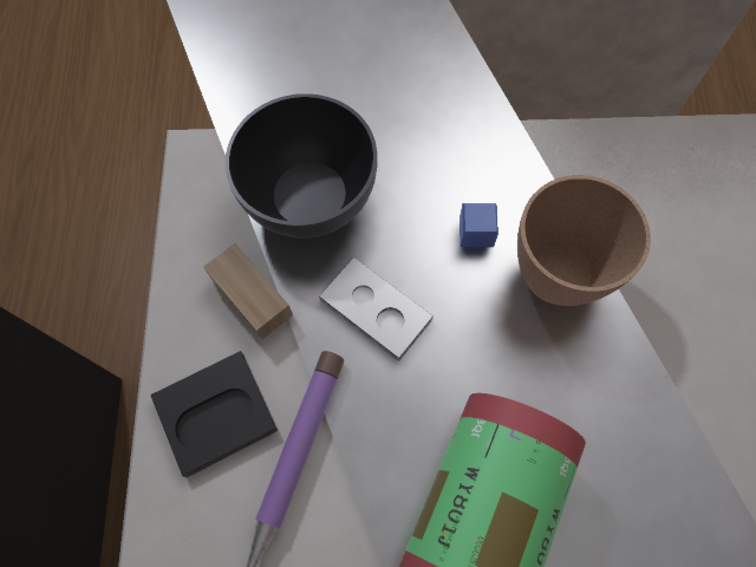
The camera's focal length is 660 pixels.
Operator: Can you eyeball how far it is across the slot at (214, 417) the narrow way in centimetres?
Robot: 2.6 cm
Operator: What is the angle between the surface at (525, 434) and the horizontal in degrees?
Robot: 3°
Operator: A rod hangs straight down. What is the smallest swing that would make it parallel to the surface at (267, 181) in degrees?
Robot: 45°
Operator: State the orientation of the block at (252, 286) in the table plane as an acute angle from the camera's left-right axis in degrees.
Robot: 49°
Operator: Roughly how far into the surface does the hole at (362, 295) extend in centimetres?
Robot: 0.4 cm
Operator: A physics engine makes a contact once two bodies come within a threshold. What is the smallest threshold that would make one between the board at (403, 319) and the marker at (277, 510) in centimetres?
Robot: 2.2 cm
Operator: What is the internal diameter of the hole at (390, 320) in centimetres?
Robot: 1.8 cm
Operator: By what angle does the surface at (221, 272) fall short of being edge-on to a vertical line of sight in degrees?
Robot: 90°
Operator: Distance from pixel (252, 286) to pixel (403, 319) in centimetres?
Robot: 10.1 cm
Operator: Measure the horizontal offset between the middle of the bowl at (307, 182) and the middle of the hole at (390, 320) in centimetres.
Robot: 11.1 cm
